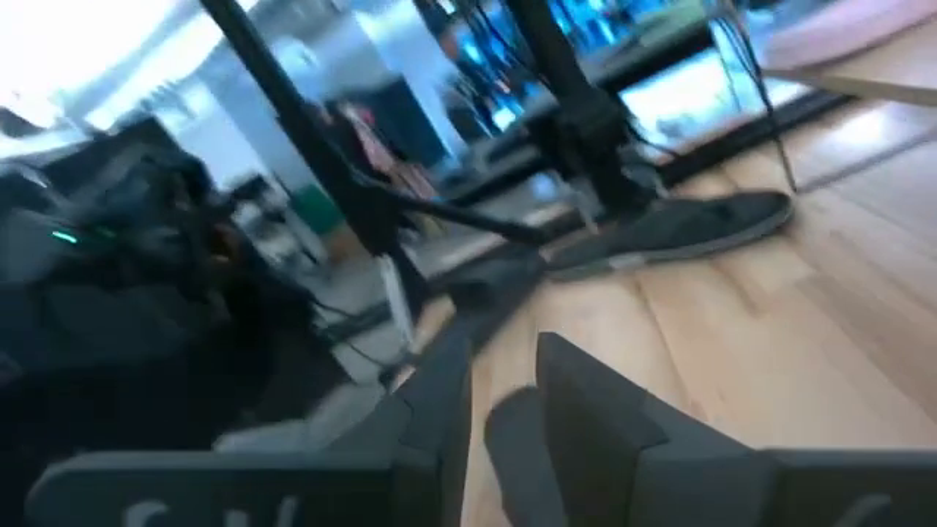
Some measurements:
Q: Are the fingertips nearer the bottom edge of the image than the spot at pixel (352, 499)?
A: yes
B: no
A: B
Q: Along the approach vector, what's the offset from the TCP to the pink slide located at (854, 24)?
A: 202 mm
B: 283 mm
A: B
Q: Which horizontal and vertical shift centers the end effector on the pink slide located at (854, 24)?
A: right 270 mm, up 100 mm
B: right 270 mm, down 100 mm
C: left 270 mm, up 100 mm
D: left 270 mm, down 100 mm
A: A
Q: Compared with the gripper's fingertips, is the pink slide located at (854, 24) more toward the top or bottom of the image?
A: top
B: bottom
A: A
